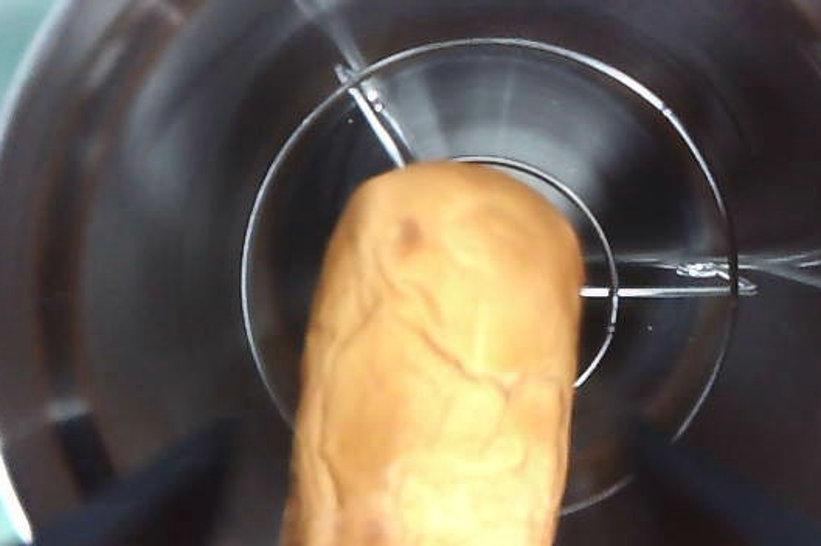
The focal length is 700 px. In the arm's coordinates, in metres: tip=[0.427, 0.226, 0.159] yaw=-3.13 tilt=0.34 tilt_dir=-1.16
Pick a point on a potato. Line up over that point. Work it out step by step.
Potato: pixel (439, 414)
Spot straight below the gripper: (433, 439)
Gap right in the picture ≈ 0.003 m
Gap up in the picture ≈ 0.009 m
Picture right, in the arm's axes = (cos(yaw), sin(yaw)) = (cos(-3.13), sin(-3.13)) = (-1.000, -0.012)
Picture up, in the arm's axes = (-sin(yaw), cos(yaw)) = (0.012, -1.000)
Move = gap right × picture right + gap up × picture up = 0.003 × (-1.000, -0.012) + 0.009 × (0.012, -1.000) = (-0.003, -0.009) m
New position = tip + move = (0.427, 0.226) + (-0.003, -0.009) = (0.424, 0.217) m
Distance to move = √((-0.003)² + (-0.009)²) = 0.009 m
Lined up to begin with (within 0.02 m)? 0.009 < 0.02, so yes
